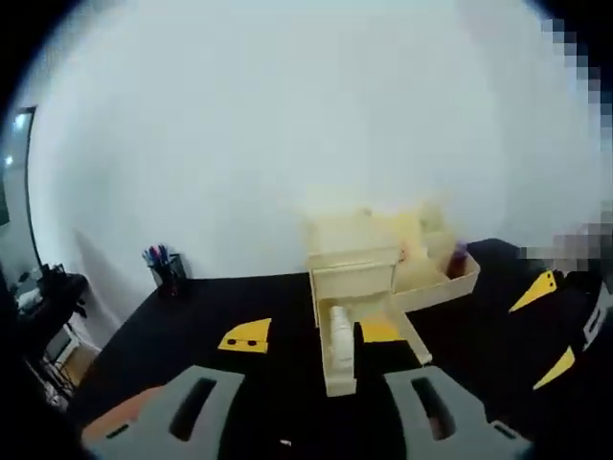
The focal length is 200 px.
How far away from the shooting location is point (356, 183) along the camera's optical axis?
1.478 ft

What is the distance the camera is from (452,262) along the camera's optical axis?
34.3cm

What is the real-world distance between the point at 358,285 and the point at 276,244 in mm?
252

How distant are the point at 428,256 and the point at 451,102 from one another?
444 millimetres

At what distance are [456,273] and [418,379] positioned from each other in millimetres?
399

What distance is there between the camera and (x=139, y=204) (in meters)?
0.431

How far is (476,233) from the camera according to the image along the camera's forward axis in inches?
20.65

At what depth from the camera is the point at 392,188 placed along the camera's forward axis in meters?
0.458

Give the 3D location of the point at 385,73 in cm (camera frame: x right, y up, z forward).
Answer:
(18.6, 38.8, 35.9)

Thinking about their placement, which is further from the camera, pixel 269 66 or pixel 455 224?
pixel 455 224

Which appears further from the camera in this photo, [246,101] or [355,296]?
[246,101]

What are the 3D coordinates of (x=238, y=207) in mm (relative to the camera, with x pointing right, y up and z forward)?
(-169, 56, 456)

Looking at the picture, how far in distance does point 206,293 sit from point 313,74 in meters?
0.585

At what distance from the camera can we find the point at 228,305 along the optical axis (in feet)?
1.309

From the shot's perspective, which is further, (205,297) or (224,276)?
(224,276)

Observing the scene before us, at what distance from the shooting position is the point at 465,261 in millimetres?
327

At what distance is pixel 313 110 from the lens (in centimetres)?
39.2

